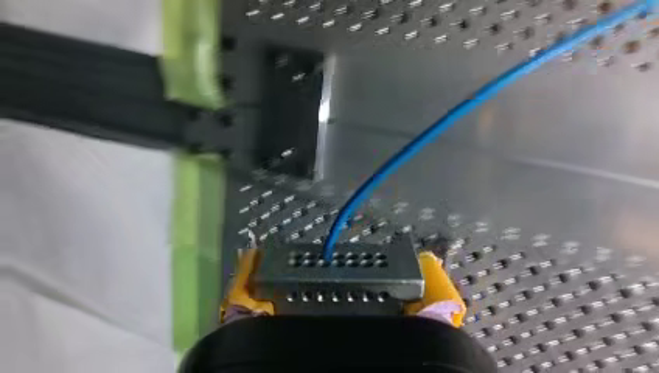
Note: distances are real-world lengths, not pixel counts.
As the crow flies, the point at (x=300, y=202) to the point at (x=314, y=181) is one inch.
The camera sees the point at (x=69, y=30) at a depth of sixteen inches.
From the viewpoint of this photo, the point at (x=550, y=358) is fourteen inches away.
